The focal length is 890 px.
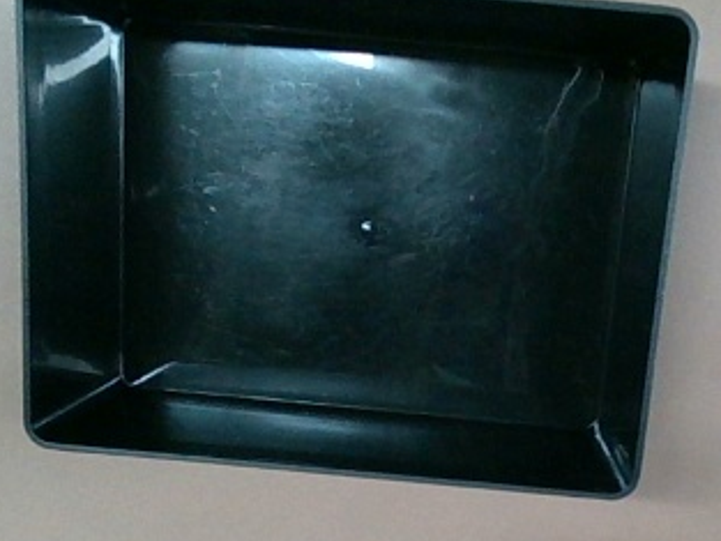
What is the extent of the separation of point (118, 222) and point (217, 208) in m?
0.061

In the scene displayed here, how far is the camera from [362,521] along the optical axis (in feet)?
1.863

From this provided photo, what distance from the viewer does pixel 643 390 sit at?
0.442 meters

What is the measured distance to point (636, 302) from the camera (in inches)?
19.57

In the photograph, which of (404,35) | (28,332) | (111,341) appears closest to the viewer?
(28,332)

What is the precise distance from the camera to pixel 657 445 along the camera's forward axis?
1.755 ft

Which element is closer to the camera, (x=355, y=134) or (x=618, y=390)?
(x=618, y=390)

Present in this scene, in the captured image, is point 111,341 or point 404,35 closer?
point 404,35

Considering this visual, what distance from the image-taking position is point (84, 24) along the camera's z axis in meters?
0.528

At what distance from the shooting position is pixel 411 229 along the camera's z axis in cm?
54.7

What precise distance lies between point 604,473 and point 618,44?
0.763 ft

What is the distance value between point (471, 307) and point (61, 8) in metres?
0.274

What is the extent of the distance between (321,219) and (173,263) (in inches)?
3.80

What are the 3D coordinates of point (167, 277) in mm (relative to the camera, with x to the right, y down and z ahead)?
(-118, 6, 574)

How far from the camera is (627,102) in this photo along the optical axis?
52.1 centimetres

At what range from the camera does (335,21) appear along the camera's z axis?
519 mm

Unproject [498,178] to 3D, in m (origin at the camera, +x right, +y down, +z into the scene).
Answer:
(0.083, -0.054, 0.536)

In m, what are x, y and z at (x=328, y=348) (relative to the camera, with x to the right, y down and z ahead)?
(-0.019, 0.050, 0.561)

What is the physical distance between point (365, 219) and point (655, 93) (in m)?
0.184

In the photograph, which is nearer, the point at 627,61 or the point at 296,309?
the point at 627,61

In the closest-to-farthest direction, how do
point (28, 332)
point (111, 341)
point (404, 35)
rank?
point (28, 332)
point (404, 35)
point (111, 341)

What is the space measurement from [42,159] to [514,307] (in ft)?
0.897

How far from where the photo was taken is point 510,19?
1.521 feet
